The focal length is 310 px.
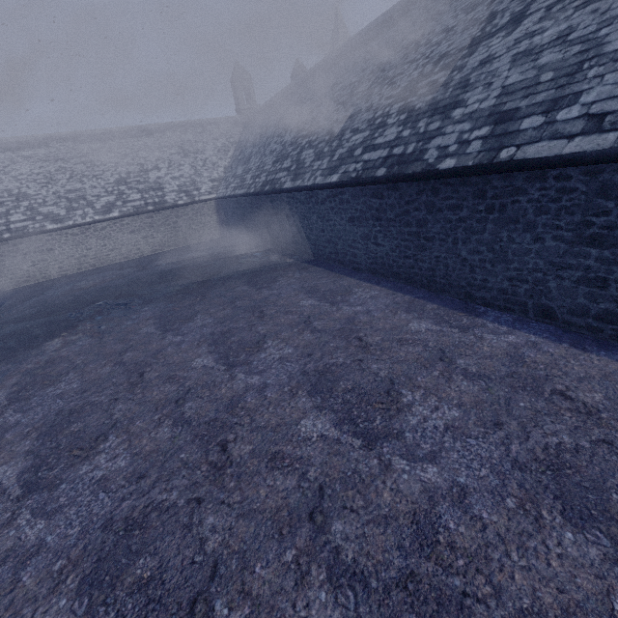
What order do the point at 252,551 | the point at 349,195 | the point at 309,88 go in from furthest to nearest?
the point at 309,88
the point at 349,195
the point at 252,551

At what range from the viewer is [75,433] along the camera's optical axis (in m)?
5.21

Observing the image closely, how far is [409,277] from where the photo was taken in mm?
8453

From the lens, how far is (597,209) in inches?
181

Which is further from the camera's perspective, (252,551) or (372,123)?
(372,123)

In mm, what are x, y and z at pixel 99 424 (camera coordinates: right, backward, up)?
(-3594, -5312, -1984)

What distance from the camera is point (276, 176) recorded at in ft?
47.0

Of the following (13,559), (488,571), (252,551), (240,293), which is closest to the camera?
(488,571)

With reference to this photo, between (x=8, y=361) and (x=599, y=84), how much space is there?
1413cm

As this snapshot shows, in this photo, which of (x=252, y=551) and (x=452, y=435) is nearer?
(x=252, y=551)

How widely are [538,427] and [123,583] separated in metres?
4.84

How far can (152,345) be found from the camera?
7906 mm

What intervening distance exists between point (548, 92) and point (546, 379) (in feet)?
15.9

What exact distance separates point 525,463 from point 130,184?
2591 cm

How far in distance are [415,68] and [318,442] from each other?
10931 mm

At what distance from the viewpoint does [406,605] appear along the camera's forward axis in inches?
98.3

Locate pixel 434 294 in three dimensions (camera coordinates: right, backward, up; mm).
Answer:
(3165, -7820, 379)

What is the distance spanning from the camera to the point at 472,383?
4668mm

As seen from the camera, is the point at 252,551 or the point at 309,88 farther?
the point at 309,88

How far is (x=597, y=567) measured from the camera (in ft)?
8.24

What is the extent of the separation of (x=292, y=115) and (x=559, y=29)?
14.2 meters

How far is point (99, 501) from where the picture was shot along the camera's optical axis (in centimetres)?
389

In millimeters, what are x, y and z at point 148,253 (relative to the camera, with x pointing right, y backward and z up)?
(-11398, -21906, 3936)
